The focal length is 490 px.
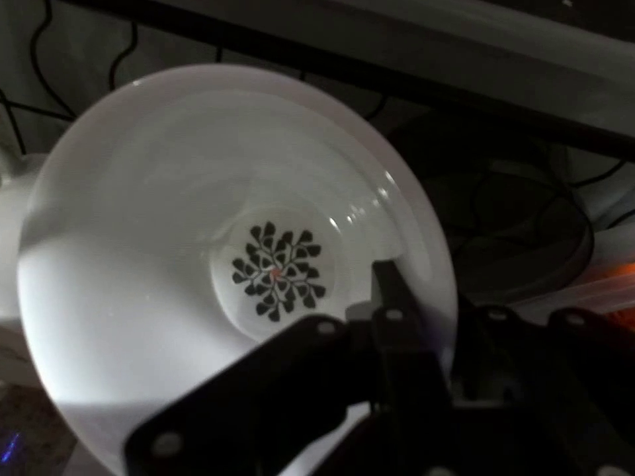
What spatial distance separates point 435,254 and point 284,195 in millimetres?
72

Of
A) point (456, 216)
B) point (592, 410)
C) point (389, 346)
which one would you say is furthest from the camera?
point (456, 216)

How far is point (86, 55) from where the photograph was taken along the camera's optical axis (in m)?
0.220

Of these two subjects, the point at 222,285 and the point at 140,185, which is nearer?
the point at 140,185

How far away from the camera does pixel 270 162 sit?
17.3 centimetres

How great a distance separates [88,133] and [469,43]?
0.152 m

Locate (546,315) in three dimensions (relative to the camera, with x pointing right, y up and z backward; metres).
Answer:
(0.104, -0.035, -0.221)

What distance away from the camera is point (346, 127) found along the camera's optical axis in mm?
134

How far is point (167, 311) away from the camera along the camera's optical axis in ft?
0.650

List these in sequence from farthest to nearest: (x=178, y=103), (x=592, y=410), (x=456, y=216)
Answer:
(x=456, y=216) > (x=178, y=103) > (x=592, y=410)

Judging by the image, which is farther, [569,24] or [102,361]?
[569,24]

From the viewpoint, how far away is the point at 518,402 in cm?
9.0

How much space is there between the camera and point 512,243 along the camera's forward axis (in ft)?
0.870

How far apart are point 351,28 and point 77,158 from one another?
4.81 inches

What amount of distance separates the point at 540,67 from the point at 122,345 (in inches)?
8.04

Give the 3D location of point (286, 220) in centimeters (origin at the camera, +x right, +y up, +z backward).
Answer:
(-1.2, 0.7, -19.5)

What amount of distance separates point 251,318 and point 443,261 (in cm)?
9.9

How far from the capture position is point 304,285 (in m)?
0.200

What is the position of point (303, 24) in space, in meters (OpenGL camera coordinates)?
(-0.006, 0.092, -0.208)

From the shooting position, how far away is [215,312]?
0.208 m

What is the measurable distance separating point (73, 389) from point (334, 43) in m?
0.172

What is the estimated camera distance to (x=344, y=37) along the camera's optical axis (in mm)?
210

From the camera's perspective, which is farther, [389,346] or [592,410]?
[389,346]
